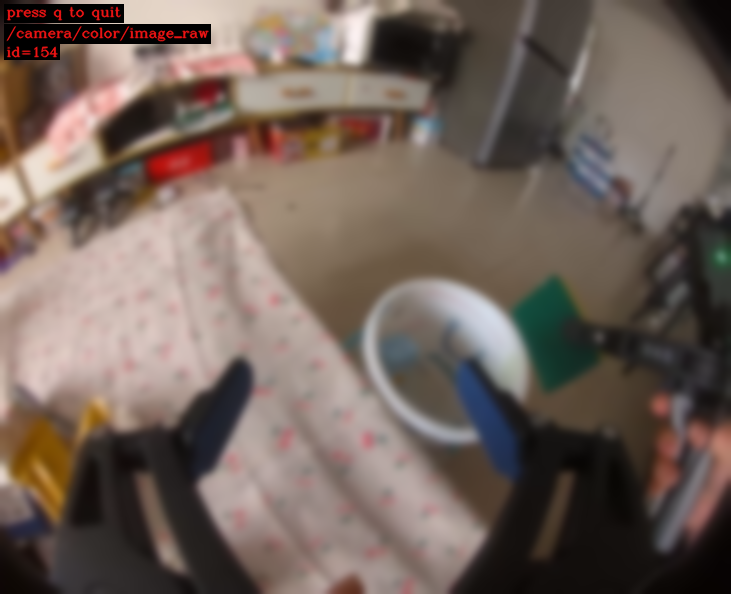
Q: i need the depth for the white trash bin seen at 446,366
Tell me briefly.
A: 40.2 centimetres, roughly.
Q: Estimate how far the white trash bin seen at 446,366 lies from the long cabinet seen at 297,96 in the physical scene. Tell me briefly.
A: Somewhere around 108.0 centimetres.
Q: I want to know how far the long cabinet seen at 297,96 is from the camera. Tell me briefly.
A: 91.5 centimetres, roughly.
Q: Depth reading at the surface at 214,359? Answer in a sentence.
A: The depth is 20.8 centimetres.
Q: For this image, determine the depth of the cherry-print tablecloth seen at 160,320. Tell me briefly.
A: 21.9 centimetres from the camera.
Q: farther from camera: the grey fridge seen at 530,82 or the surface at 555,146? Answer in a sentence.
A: I'd go with the surface at 555,146.
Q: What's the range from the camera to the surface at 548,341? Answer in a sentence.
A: That's 18.2 centimetres.
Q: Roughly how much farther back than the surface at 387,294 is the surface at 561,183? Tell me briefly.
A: Looks like 135.4 centimetres.
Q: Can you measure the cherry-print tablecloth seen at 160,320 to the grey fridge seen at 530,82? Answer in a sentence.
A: I get 171.2 centimetres.
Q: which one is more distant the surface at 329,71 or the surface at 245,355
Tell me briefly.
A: Looks like the surface at 329,71.
